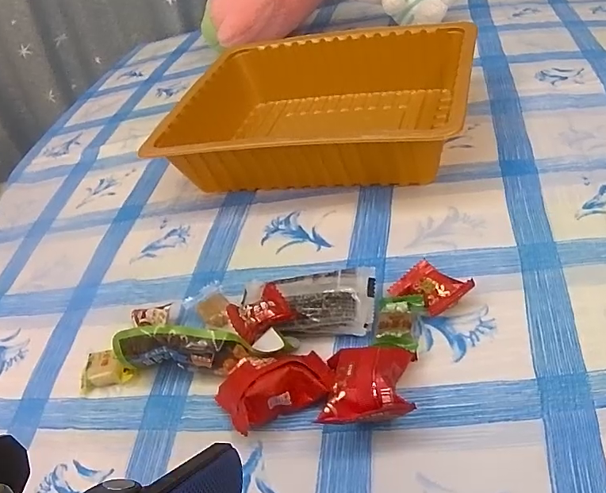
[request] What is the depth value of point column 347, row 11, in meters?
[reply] 0.877 meters, roughly.
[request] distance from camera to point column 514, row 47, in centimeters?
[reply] The camera is 64.2 centimeters from point column 514, row 47.
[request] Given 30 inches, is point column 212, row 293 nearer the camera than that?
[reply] yes
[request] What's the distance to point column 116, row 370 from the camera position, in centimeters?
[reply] Around 38.0 centimeters.
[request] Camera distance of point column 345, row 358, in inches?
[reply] The camera is 12.4 inches from point column 345, row 358.
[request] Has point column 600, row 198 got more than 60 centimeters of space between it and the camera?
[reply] no
